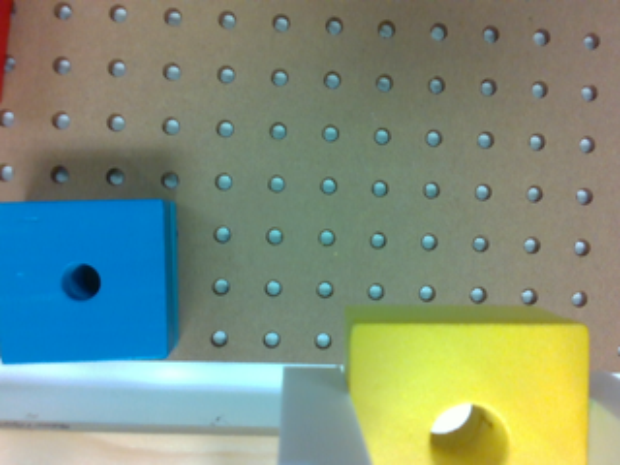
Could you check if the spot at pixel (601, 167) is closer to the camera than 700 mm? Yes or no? yes
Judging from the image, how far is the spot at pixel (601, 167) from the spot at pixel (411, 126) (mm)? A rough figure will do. 94 mm
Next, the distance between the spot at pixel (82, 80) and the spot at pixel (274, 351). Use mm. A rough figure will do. 154 mm
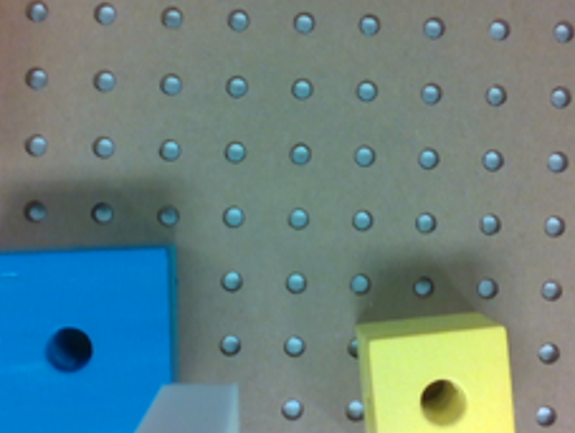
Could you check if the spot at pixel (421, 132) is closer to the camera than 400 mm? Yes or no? yes
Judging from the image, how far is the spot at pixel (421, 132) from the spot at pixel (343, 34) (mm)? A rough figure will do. 48 mm
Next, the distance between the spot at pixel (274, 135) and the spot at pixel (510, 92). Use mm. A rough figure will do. 92 mm
